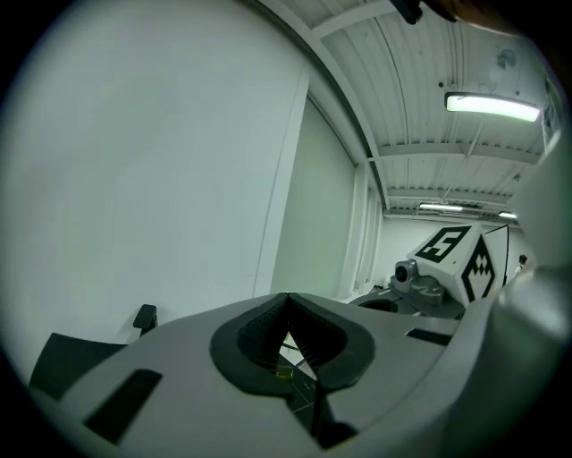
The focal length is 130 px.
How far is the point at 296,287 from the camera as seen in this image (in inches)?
41.77

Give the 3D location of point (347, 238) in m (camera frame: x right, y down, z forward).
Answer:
(0.889, 0.138, 1.863)

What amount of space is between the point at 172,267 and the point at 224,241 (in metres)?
0.182

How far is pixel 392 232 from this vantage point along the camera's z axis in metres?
4.160

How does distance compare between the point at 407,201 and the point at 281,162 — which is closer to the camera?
the point at 281,162

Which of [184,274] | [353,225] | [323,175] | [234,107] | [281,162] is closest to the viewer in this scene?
[184,274]

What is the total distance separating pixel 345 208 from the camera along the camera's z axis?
1705 millimetres

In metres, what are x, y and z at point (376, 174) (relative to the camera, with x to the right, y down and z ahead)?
(1.978, -1.184, 2.512)

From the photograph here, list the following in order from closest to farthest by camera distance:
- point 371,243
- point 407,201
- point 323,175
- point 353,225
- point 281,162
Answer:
1. point 281,162
2. point 323,175
3. point 353,225
4. point 371,243
5. point 407,201

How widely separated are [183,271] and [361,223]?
6.845 feet

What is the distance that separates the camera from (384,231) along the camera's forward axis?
4308 millimetres

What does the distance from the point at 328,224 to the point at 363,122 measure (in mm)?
1359

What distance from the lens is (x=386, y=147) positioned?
5.657 ft

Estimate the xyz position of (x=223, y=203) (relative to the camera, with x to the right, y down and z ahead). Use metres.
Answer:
(-0.209, -0.086, 0.426)

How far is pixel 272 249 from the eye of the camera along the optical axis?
0.593m

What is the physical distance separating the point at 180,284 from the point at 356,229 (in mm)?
2060

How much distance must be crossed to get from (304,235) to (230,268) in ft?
2.316

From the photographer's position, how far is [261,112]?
19.05 inches

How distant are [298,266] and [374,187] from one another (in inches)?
107.34

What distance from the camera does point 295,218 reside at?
3.186ft

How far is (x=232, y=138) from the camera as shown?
16.46 inches

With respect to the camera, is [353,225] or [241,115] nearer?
[241,115]

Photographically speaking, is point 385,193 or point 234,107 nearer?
point 234,107
